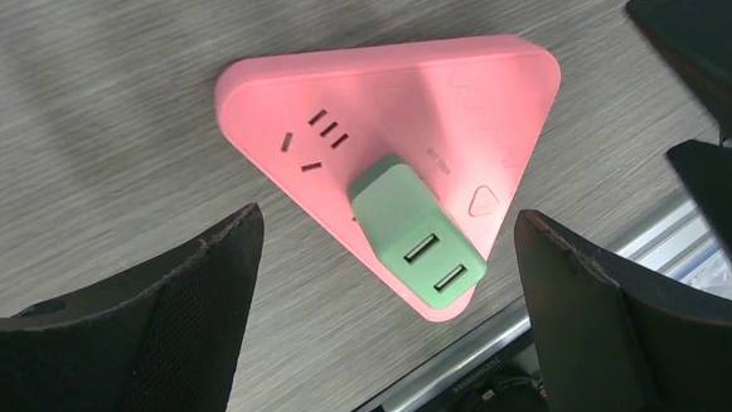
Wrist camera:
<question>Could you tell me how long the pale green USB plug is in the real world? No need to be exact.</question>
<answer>6 centimeters</answer>
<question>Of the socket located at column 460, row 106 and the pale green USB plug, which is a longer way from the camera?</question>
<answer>The socket</answer>
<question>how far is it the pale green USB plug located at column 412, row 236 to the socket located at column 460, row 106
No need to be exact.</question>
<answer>6 centimeters</answer>
